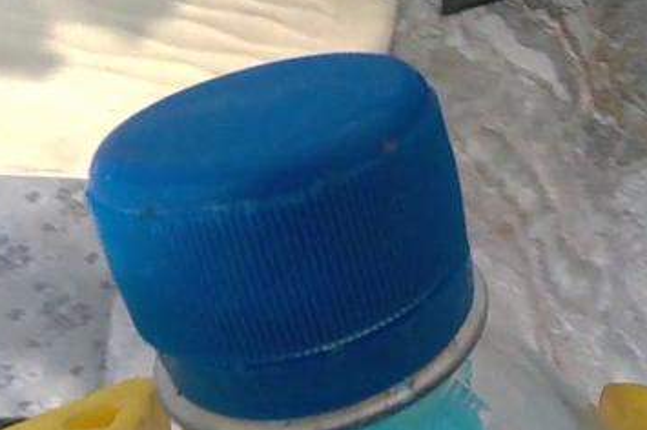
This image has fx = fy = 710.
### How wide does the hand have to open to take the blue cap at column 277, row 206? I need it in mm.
35 mm

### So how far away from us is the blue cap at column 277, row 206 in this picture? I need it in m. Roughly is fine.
0.06 m

